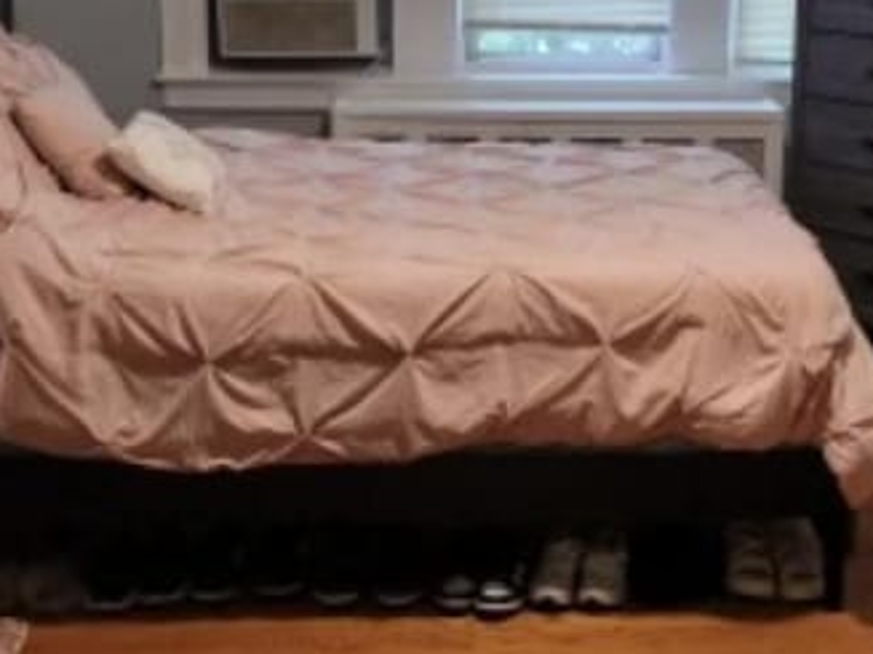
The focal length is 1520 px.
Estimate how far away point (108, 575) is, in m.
3.201
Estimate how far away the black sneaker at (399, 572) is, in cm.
328.5
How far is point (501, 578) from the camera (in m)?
3.266
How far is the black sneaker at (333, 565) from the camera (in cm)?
327.6
